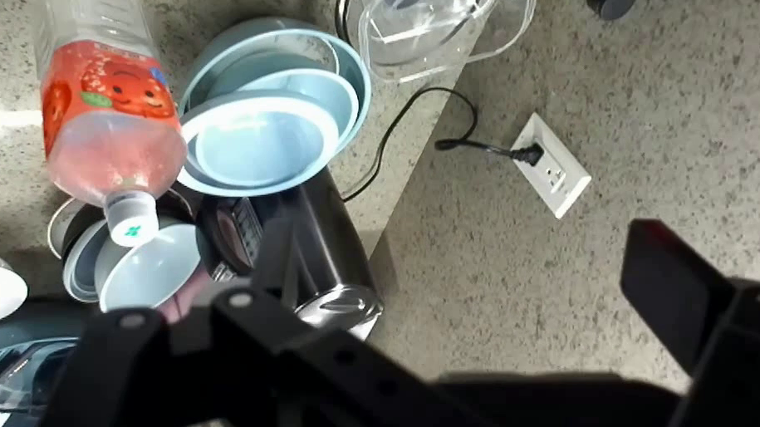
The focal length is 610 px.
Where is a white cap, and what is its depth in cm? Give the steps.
Position in the image: (130, 203)
Edge pixels: (127, 191), (136, 245)
Apparent span = √((136 − 127)² + (245 − 191)²) = 55 px
True span ≈ 3.7 cm
Depth = focal length × true span ÷ apparent span = 610 × 3.7 ÷ 55 = 41.0 cm
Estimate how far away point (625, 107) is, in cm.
64.2
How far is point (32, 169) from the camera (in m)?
0.72
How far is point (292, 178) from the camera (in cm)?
73.6
